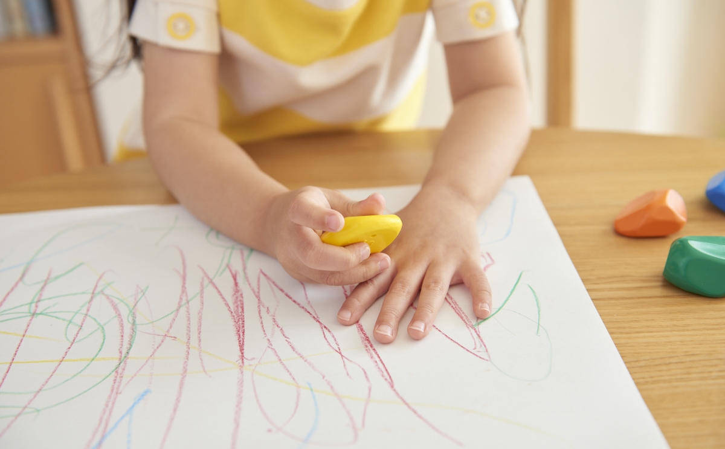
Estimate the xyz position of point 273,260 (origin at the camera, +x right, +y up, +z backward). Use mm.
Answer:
(-59, -24, -359)

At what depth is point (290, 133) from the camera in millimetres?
588

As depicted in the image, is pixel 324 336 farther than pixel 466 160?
No

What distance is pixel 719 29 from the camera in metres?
1.24

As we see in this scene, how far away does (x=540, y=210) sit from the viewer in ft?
1.29

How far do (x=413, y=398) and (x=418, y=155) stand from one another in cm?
31

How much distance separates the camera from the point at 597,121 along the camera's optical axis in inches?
49.4

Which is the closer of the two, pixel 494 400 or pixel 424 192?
pixel 494 400

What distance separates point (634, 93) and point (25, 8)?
1389mm

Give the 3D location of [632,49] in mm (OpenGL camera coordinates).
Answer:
(588, 381, -1171)

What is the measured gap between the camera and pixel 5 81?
120 centimetres

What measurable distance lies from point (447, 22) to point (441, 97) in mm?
727

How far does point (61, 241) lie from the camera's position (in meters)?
0.39

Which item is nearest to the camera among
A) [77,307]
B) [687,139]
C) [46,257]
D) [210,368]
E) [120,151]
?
[210,368]

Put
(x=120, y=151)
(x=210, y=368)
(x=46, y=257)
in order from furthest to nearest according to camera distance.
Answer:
1. (x=120, y=151)
2. (x=46, y=257)
3. (x=210, y=368)

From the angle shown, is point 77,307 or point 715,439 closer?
point 715,439

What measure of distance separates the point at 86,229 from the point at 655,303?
1.27ft

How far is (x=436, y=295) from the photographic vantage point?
302mm

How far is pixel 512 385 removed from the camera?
0.24 meters

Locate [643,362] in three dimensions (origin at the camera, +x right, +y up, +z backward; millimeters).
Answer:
(131, -64, -250)

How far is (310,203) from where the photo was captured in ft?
0.96

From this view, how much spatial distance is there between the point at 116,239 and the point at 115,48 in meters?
1.05

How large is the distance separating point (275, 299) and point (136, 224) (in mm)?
162
